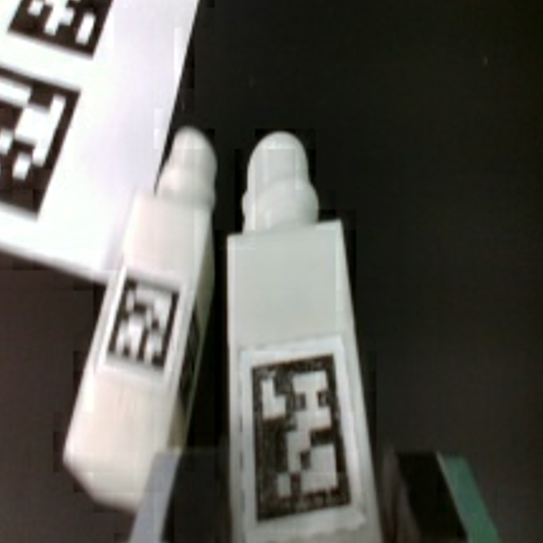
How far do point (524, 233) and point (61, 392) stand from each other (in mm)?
208

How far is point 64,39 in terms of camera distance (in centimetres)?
20.8

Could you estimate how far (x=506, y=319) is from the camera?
0.177 metres

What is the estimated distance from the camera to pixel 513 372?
0.557 feet

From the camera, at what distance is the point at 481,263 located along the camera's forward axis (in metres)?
0.185

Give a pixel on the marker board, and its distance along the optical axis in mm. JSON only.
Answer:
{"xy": [69, 114], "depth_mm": 194}

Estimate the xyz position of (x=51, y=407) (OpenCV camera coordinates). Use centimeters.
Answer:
(-8.3, 2.9, 15.2)

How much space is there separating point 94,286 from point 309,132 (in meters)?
0.108

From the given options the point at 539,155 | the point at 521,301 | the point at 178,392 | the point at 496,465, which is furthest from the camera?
the point at 539,155

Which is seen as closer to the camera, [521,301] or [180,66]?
[521,301]

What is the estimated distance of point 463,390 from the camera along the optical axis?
0.545 ft

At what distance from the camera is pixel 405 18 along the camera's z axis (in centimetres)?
23.2

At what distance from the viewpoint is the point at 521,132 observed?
0.211 meters

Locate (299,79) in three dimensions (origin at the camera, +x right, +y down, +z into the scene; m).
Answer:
(0.015, -0.058, 0.213)

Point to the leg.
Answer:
(296, 342)

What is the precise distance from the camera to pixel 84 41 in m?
0.209

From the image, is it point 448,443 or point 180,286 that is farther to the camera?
point 448,443

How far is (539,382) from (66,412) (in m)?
0.192
